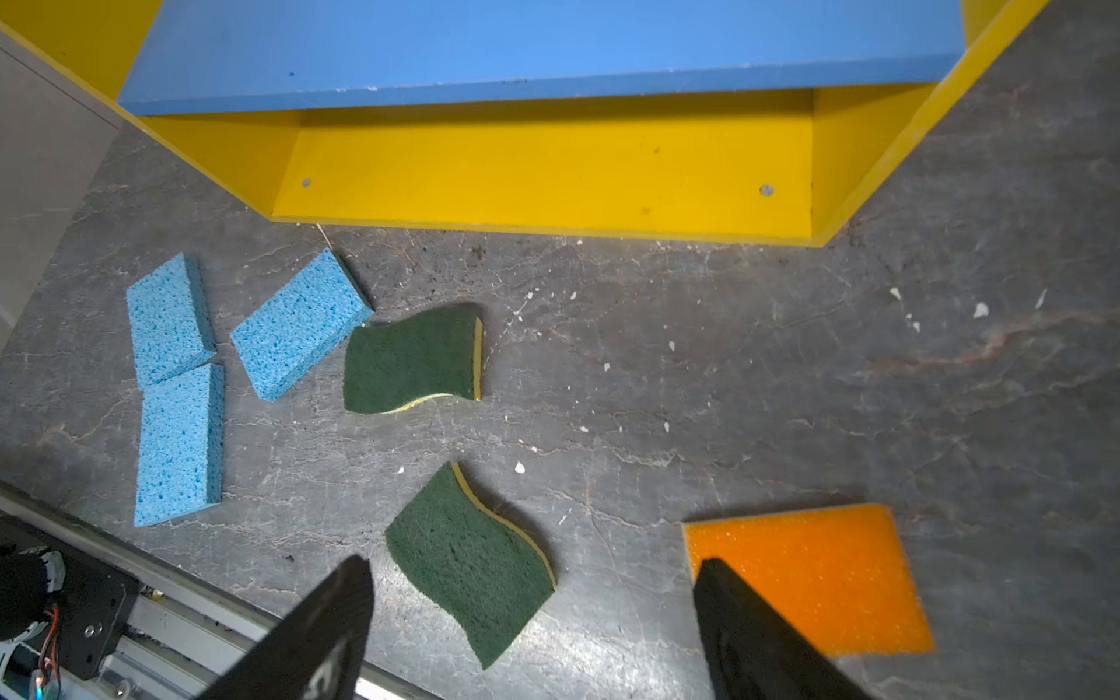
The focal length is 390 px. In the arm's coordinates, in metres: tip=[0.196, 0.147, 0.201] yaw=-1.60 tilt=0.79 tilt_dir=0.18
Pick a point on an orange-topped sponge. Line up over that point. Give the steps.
Orange-topped sponge: pixel (837, 576)
Where the gripper would land: (598, 514)
Offset right in the picture ≈ 0.137 m
Offset up in the picture ≈ -0.027 m
Picture right, in the arm's axes = (cos(yaw), sin(yaw)) = (cos(-1.60), sin(-1.60)) = (-0.029, -1.000)
Picture up, in the arm's axes = (-sin(yaw), cos(yaw)) = (1.000, -0.029)
Move = offset right · picture right + offset up · picture up = 0.137 · (-0.029, -1.000) + (-0.027) · (1.000, -0.029) = (-0.031, -0.136) m
New position = tip + move = (0.196, 0.147) + (-0.031, -0.136) = (0.165, 0.011) m
Distance to move = √((-0.031)² + (-0.136)²) = 0.139 m
Lined up before the move (within 0.02 m)? 0.139 ≥ 0.02, so no
